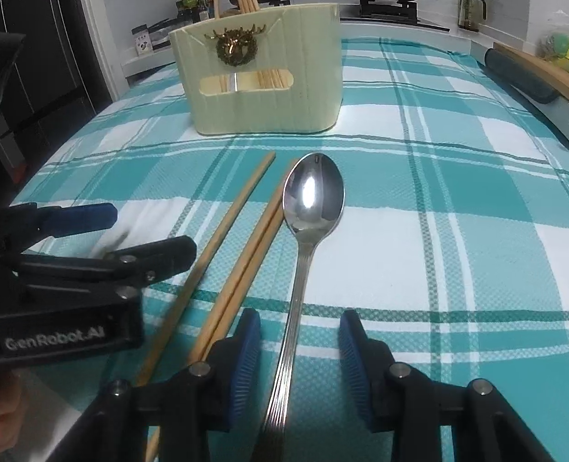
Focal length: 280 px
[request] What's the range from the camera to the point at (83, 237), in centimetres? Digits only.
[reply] 20.6
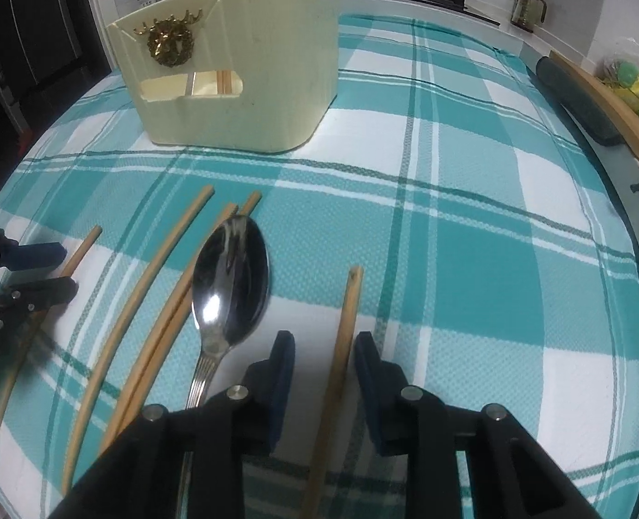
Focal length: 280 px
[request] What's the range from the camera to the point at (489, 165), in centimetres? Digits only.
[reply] 18.3
